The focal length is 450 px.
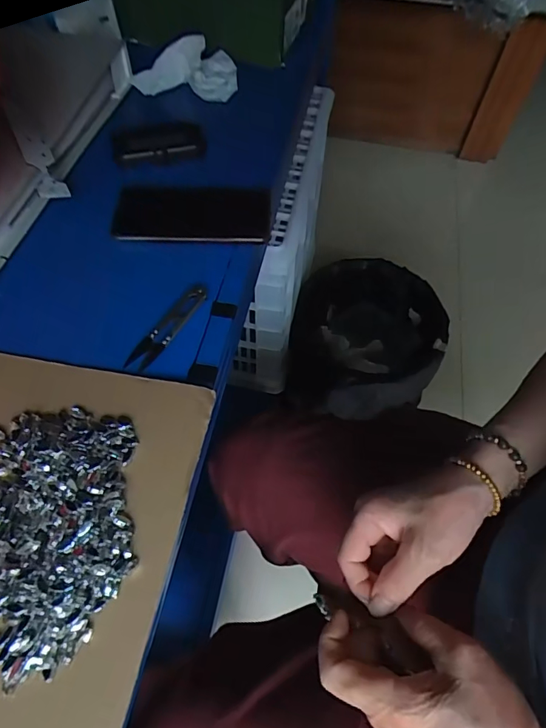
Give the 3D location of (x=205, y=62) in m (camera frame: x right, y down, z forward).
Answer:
(-0.097, -0.434, 0.646)

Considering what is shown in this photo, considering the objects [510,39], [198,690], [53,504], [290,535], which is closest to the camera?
[53,504]

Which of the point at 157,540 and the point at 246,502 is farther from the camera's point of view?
the point at 246,502

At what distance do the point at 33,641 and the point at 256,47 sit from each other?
76.0cm

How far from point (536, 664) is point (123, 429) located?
1.033ft

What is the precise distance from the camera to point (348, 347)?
0.992 meters

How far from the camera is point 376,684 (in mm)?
249

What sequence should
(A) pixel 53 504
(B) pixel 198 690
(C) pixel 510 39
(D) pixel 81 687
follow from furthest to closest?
(C) pixel 510 39
(B) pixel 198 690
(A) pixel 53 504
(D) pixel 81 687

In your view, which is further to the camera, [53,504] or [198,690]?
[198,690]

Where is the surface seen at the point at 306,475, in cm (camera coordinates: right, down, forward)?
(3.3, 11.0, 44.1)

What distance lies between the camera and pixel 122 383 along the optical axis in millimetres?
380

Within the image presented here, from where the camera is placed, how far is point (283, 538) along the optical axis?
46.3cm

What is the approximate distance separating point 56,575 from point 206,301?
25.1cm

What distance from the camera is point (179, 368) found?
390 millimetres

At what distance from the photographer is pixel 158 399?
14.52 inches

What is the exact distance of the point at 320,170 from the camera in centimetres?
87.2

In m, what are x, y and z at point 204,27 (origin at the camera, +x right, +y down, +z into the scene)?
(-0.107, -0.521, 0.695)

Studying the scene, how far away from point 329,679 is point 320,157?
0.827 meters

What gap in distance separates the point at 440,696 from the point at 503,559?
115 mm

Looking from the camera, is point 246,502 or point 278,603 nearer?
point 246,502

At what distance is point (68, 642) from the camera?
28.1 centimetres

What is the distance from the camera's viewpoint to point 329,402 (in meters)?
0.876

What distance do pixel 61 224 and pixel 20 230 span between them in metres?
0.043
